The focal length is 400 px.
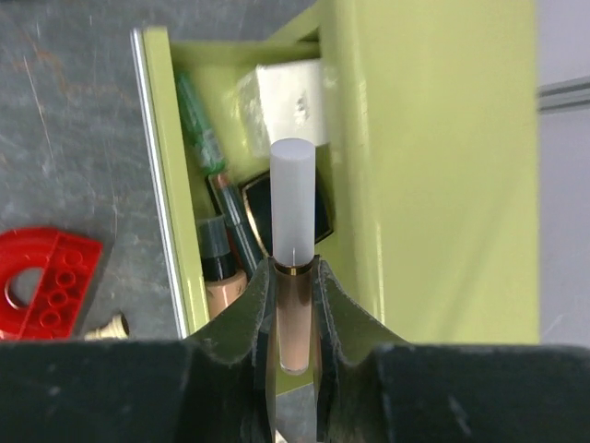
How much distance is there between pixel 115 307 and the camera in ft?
1.115

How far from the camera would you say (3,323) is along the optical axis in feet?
0.944

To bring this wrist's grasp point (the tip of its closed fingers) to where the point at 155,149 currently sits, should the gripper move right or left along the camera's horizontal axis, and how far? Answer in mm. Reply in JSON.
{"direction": "left", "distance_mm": 80}

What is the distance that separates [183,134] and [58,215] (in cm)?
12.8

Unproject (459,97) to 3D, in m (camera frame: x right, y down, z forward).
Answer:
(0.103, -0.077, 0.247)

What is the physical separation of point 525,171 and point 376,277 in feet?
0.427

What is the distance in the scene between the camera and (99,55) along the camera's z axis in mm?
318

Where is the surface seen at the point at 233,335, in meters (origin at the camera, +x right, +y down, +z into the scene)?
(-0.012, 0.022, 0.078)

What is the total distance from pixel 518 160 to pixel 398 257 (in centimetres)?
11.0

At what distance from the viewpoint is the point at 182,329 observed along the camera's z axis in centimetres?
24.2

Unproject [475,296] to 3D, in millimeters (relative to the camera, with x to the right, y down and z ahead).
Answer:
(122, 51, 267)

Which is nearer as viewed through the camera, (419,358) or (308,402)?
(419,358)

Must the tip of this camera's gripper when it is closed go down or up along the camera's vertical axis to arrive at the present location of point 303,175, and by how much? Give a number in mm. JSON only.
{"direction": "up", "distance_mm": 30}

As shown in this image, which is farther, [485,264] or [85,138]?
[85,138]

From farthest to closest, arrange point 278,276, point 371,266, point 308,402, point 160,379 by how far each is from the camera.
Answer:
point 308,402 → point 371,266 → point 278,276 → point 160,379

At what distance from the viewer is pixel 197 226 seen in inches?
10.87

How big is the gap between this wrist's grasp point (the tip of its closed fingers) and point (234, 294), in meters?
0.140

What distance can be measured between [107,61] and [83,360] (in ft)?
1.140

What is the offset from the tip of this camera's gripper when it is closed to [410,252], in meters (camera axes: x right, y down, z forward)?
(0.072, 0.002, 0.099)

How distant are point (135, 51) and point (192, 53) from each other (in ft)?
0.125

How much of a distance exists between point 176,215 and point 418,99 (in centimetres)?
15.8

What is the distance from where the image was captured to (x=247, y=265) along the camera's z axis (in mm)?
286

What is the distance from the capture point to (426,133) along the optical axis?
0.795ft

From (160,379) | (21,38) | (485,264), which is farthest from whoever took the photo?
(21,38)

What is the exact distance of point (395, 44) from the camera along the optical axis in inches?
9.07

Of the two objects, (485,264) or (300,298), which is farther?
(485,264)

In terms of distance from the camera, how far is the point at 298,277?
13.0 centimetres
